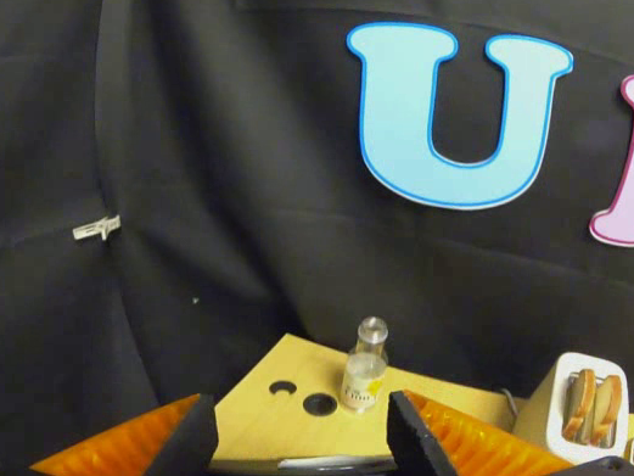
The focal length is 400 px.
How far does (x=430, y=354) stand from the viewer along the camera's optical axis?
678 mm

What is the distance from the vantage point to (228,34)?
578 millimetres

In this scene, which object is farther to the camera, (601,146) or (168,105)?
(168,105)

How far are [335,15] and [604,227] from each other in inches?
22.34

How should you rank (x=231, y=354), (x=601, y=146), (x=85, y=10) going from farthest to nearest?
(x=231, y=354), (x=85, y=10), (x=601, y=146)

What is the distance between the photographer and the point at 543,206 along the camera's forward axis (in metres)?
0.524

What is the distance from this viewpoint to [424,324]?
2.180 ft

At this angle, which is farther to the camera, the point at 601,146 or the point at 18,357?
the point at 18,357

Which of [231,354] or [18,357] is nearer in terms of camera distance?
[18,357]

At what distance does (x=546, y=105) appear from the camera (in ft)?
1.519

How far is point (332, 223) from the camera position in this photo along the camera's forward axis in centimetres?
65.7

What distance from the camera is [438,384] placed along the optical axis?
0.629m

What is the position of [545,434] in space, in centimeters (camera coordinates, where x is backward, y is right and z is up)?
(-35.7, 28.3, -27.1)

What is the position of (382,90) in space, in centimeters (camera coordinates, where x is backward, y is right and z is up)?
(-54.8, 10.2, 25.4)

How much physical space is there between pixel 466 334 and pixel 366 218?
0.297 m

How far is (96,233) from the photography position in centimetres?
72.0

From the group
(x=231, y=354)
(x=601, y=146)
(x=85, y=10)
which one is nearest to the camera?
(x=601, y=146)

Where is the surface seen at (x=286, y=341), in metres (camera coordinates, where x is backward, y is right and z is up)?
(-0.741, -0.059, -0.232)

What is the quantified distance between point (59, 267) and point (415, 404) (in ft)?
2.552

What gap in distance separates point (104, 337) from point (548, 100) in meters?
1.036

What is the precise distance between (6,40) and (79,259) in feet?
1.750

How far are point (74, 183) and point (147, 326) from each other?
416mm

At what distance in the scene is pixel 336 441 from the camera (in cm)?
52.1
